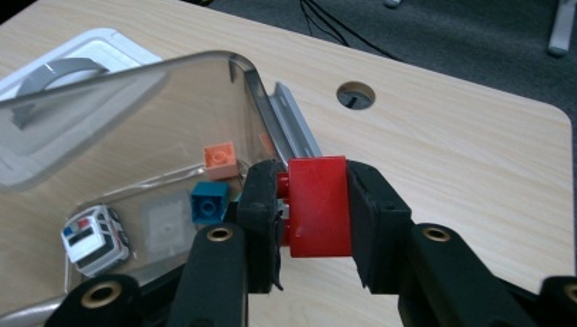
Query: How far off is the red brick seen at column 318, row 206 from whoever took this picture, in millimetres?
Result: Approximately 101 mm.
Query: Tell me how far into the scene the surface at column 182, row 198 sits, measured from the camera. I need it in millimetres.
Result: Approximately 316 mm.
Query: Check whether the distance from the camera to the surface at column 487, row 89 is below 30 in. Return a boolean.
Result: True
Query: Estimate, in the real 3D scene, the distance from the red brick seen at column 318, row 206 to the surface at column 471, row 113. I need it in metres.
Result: Approximately 0.360 m.
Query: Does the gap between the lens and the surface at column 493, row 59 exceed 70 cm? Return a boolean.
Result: True
